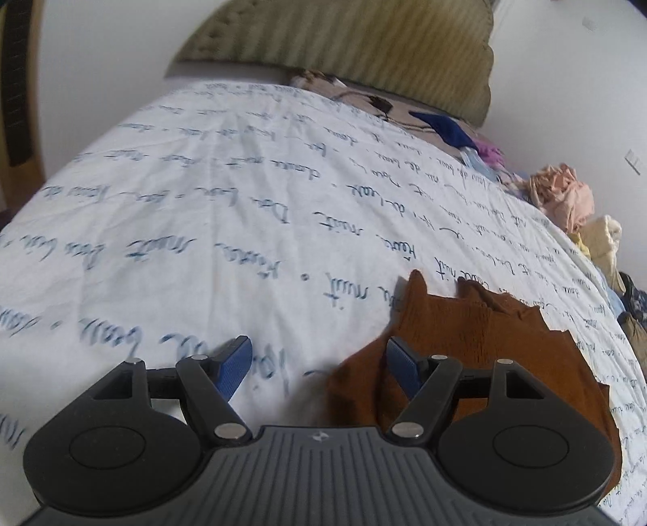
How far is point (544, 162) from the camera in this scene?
159.5cm

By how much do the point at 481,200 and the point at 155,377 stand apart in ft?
1.80

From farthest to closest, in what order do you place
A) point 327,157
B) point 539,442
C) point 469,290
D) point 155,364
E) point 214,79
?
1. point 214,79
2. point 327,157
3. point 469,290
4. point 155,364
5. point 539,442

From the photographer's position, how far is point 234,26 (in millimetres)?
610

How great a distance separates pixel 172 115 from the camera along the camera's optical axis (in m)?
0.31

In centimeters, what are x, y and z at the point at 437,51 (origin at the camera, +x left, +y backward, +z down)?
(-54.0, -107.0, -101.4)

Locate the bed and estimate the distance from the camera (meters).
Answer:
(202,194), 0.218 meters

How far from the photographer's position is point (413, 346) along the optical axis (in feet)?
0.65

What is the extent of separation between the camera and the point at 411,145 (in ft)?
1.56

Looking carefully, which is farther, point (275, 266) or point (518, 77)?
point (518, 77)

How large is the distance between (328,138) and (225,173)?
6.45 inches

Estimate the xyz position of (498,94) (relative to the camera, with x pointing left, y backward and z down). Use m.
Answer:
(-1.279, -1.646, -1.264)

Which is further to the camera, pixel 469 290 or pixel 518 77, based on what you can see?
pixel 518 77

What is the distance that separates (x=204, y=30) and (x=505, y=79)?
78.55 inches

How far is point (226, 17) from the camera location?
0.58 meters

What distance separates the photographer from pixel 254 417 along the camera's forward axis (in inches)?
5.17

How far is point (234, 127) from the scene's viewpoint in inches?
12.43

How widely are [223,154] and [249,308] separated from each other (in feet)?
0.59
